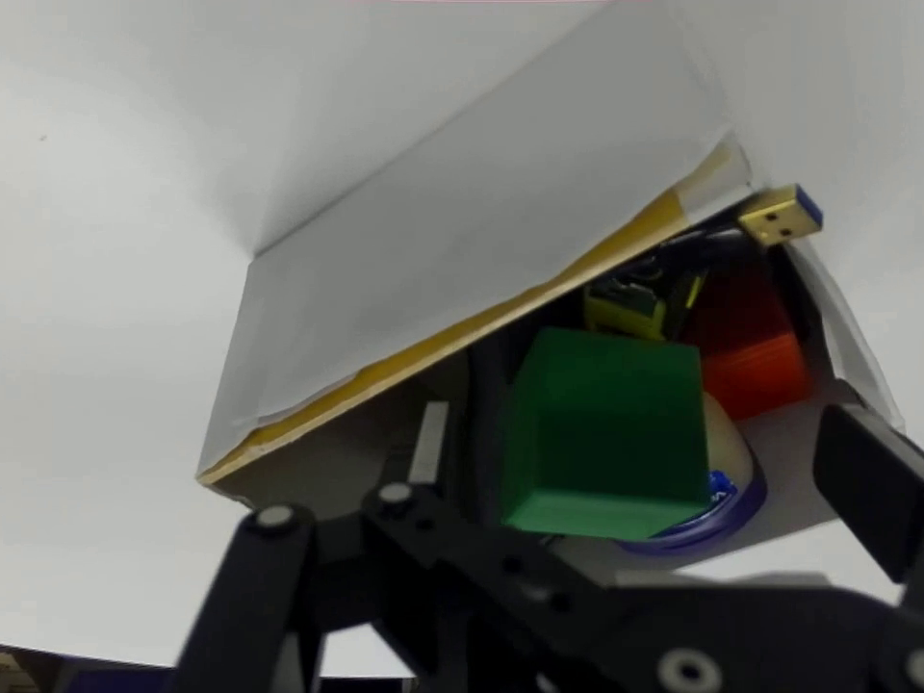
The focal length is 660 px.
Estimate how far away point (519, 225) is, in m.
0.163
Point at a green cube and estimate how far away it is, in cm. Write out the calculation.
Location: (605, 431)
Opposite edges: (507, 426), (706, 445)
Span in pixels = sqrt((706 - 507)**2 + (445 - 426)**2) = 200 px
Actual span ~ 5.6 cm
Distance from the camera = focal length * actual span / span in pixels = 660 * 5.6 / 200 = 18.5 cm
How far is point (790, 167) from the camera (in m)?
0.245
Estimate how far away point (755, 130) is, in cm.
23.2
